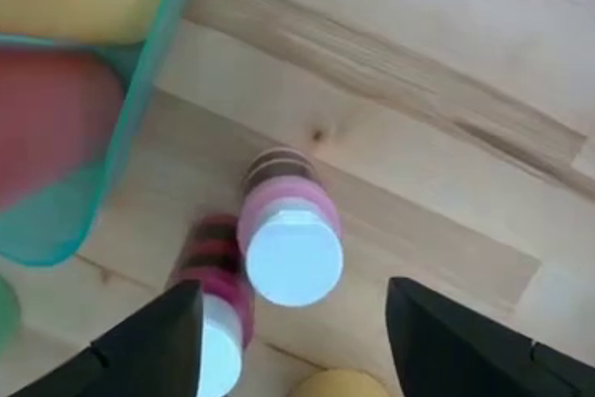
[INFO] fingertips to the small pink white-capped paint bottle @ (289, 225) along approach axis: 3 centimetres
